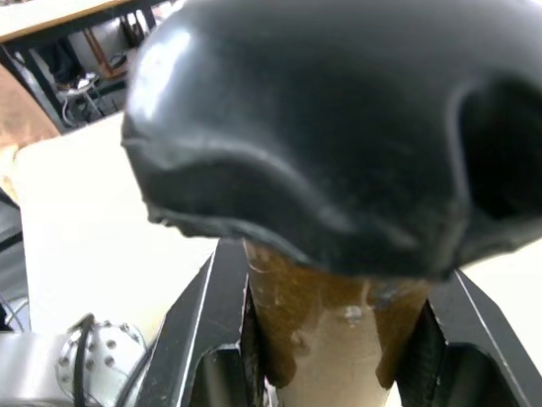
Operator: Quick one: pixel <27, 372> nearer the lens than pixel <198, 278>?
Robot: no
Operator: Please tell me whether pixel <118, 390> or pixel <294, 39> is farther from the camera.
Robot: pixel <118, 390>
Operator: Let me know whether pixel <404, 350> is farther from the camera than 16 cm.
Robot: no
Operator: Find the depth of pixel <127, 367>. (in centimetres)
Robot: around 26.8 cm
Operator: Camera-to-pixel <28, 242> range, in centimetres?
Robot: around 47.5 cm
Operator: Can you estimate how far pixel <198, 278> is from pixel <294, 39>, in centimetres?
Robot: around 4.3 cm
